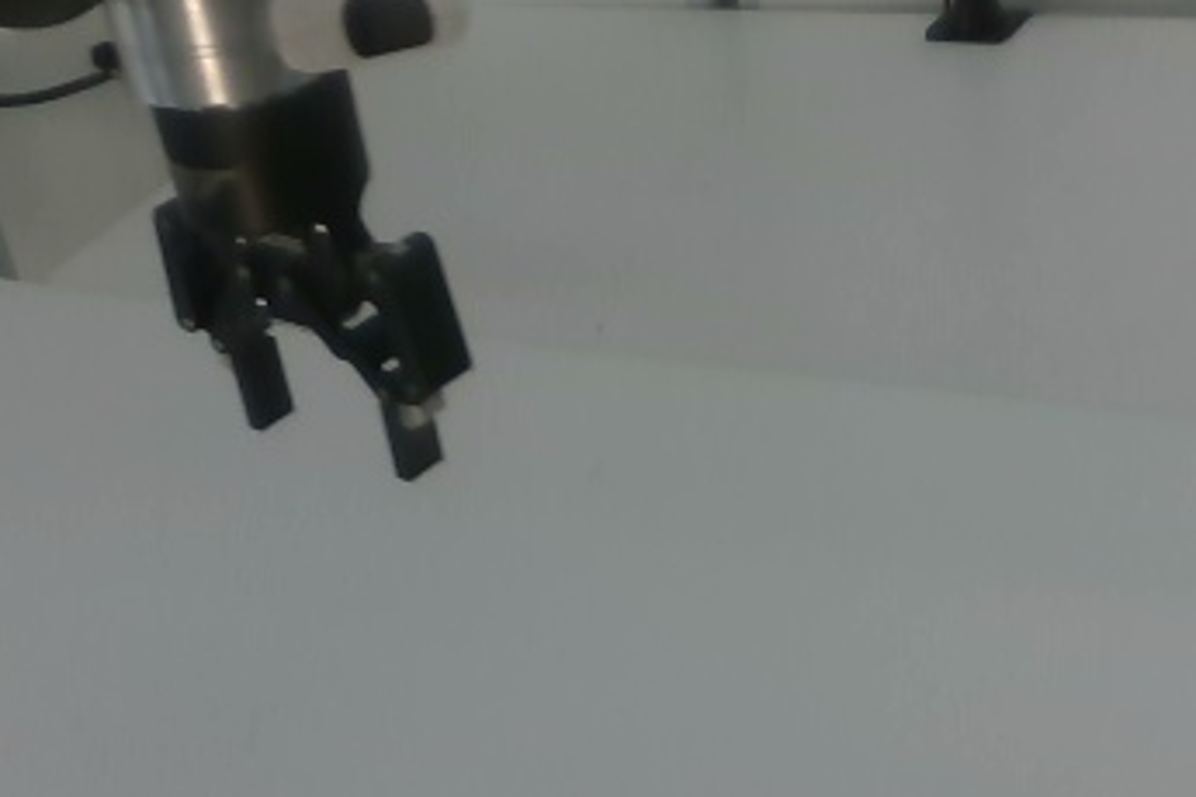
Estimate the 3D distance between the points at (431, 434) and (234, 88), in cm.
16.2
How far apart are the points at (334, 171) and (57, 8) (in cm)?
14.2
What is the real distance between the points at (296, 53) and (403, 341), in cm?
11.4
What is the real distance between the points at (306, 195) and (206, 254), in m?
0.11
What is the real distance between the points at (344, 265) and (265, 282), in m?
0.05
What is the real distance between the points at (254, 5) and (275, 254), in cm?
11.4
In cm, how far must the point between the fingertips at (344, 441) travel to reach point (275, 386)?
4.6
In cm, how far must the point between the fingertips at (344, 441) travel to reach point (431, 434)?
5.9
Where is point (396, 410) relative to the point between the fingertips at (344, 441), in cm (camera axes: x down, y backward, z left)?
-1.2, 5.2, -2.5
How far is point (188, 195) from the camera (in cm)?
79.2
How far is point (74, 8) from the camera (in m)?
0.68
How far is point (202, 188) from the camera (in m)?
0.78
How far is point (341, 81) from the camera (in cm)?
78.8
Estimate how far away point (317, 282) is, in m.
0.81
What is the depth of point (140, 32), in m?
0.75
